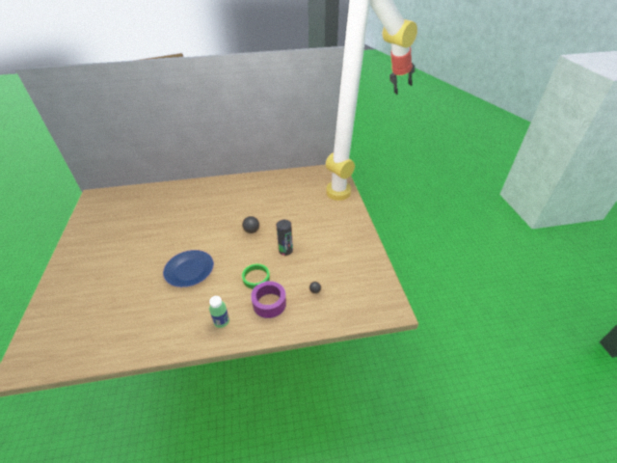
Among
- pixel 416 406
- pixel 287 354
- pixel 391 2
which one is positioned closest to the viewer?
pixel 391 2

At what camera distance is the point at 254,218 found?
134.3 centimetres

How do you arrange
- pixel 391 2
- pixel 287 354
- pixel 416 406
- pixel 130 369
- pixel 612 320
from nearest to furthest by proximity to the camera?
1. pixel 130 369
2. pixel 391 2
3. pixel 416 406
4. pixel 287 354
5. pixel 612 320

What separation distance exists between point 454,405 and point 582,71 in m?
1.80

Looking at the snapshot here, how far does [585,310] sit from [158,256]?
6.970 feet

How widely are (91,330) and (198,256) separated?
38.7cm

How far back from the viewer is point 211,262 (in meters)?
1.25

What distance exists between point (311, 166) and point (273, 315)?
2.773ft

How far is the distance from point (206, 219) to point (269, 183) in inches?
13.08

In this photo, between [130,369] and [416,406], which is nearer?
[130,369]

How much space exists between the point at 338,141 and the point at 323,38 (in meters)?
0.87

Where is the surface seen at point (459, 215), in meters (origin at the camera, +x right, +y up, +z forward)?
(1.039, 0.110, 2.489)

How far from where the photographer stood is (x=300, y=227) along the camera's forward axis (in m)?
1.40

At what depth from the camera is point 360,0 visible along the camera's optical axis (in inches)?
42.04

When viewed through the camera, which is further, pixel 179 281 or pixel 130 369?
pixel 179 281

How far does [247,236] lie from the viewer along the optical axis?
1363 mm

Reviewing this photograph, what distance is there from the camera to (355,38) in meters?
1.13

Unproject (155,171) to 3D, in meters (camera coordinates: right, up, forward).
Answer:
(-0.673, 0.266, 1.593)

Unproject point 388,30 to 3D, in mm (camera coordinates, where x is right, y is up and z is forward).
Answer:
(265, 669, 1204)

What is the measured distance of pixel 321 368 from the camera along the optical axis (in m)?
1.70

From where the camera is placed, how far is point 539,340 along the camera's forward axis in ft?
5.86

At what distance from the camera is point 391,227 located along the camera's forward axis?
7.910ft

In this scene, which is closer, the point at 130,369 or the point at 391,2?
the point at 130,369
